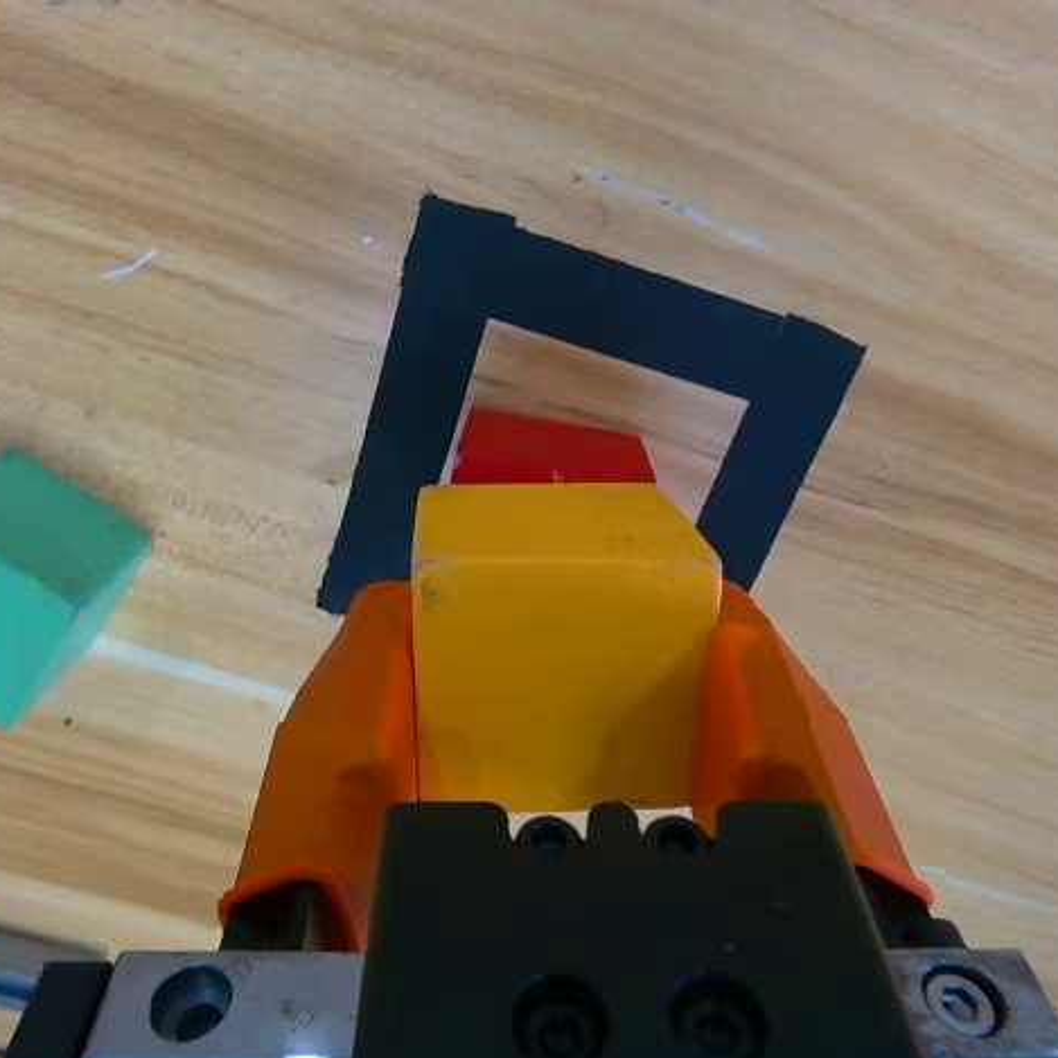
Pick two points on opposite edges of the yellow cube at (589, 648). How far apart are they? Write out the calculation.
Physical size ~ 4.1 cm
Endpoints: (413, 648), (704, 648)
Apparent size = 704 - 413 = 291 px
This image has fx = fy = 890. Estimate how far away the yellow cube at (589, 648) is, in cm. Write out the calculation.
Depth = focal length * physical size / apparent size = 890 * 4.1 / 291 = 12.5 cm
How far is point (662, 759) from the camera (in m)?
0.13
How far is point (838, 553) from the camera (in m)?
0.22
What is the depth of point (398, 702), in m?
0.12
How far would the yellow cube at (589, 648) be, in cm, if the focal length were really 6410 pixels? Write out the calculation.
Depth = focal length * physical size / apparent size = 6410 * 4.1 / 291 = 90.3 cm
